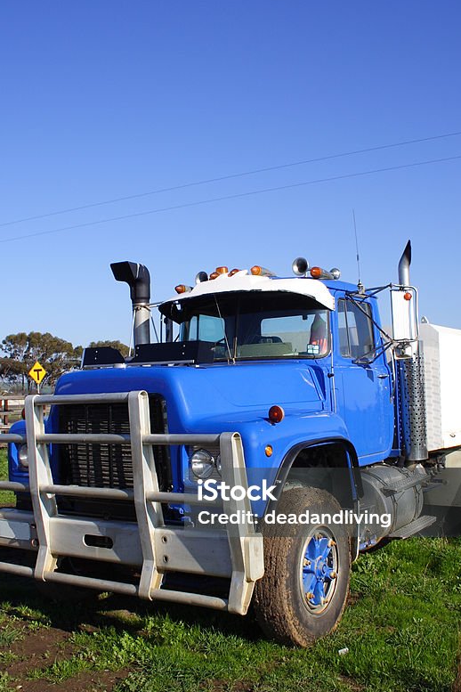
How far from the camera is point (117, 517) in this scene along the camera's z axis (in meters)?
4.98

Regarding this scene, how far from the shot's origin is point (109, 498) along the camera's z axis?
4.69 m

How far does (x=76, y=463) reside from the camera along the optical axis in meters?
5.24

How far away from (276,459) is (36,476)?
1716 millimetres

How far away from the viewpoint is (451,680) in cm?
408

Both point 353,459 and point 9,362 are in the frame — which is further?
point 9,362

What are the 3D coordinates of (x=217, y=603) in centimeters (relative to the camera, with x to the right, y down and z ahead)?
(-8, 151, 422)

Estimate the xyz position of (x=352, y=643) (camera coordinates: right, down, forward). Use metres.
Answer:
(0.81, 1.97, 4.73)

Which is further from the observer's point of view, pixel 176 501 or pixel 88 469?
pixel 88 469

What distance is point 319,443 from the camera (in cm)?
500

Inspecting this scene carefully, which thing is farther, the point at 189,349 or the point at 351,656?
the point at 189,349

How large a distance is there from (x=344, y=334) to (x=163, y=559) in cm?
278

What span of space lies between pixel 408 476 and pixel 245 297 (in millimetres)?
2489

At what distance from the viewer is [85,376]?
208 inches

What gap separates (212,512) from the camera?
14.2 feet

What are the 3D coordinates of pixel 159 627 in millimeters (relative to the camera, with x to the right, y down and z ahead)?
(-492, 1959, 5009)

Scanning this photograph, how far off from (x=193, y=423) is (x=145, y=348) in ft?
4.88

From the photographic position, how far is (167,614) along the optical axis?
5204 millimetres

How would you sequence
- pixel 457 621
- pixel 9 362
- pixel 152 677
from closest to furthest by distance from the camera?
pixel 152 677 < pixel 457 621 < pixel 9 362

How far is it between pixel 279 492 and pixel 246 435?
44cm

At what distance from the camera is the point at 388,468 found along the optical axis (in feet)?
22.8

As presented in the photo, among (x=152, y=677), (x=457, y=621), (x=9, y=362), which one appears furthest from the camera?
(x=9, y=362)

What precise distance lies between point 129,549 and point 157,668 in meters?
0.73
